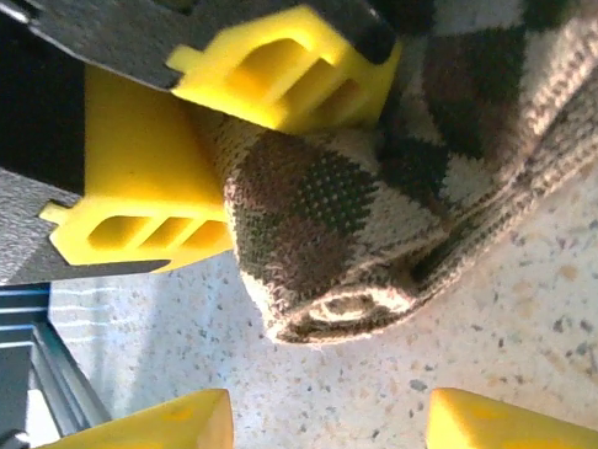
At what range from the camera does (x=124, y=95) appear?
88 millimetres

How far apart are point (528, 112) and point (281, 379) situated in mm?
110

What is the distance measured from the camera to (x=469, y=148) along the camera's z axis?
8.8 centimetres

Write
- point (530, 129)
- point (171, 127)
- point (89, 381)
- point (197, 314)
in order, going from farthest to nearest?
point (89, 381)
point (197, 314)
point (171, 127)
point (530, 129)

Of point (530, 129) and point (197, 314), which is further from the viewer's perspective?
point (197, 314)

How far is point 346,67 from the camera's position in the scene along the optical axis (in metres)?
0.078

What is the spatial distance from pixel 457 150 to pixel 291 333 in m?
0.048

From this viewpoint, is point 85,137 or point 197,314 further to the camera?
point 197,314

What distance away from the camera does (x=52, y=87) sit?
74 mm

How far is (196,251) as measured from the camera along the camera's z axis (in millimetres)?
106

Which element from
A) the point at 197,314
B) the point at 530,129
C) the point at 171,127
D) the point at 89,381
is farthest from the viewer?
the point at 89,381

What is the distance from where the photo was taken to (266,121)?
0.082 m

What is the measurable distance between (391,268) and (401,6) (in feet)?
0.186

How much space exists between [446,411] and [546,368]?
0.022 m

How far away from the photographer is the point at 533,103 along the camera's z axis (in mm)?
71

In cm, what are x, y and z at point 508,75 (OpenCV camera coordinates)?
(3.3, -2.4, 7.5)

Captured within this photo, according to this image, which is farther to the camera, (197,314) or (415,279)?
(197,314)

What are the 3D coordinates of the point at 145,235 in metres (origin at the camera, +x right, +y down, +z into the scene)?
(-0.028, 0.002, 0.091)

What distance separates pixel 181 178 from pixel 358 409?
0.075 meters

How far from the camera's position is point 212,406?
0.269 ft

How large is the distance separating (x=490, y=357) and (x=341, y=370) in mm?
46

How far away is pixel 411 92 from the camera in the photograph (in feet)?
0.323

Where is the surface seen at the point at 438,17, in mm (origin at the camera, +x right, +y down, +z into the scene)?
(27, -40, 93)
